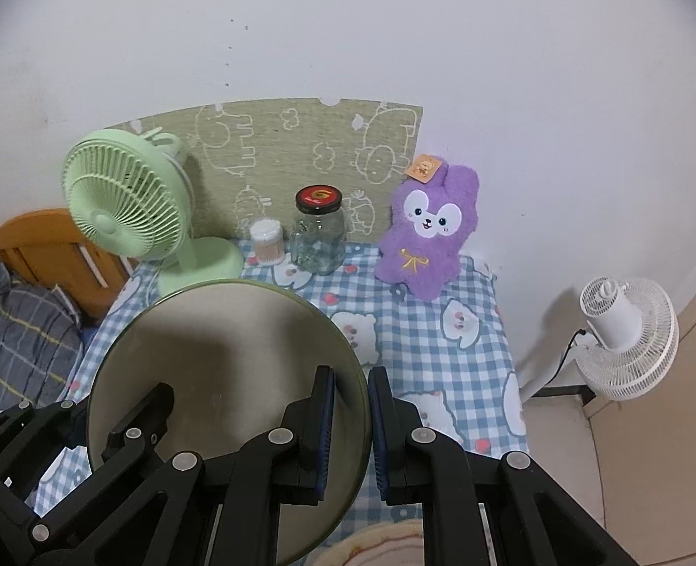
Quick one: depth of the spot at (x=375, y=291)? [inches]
20.3 in
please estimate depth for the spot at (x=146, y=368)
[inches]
5.0 in
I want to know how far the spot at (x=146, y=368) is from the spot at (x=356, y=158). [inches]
17.4 in
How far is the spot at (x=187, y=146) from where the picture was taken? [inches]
18.1 in
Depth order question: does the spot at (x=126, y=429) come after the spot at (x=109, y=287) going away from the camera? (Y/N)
N
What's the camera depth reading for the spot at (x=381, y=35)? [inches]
12.9 in
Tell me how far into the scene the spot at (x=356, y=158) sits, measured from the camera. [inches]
18.8 in
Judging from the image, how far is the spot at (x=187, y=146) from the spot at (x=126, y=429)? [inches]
20.3 in
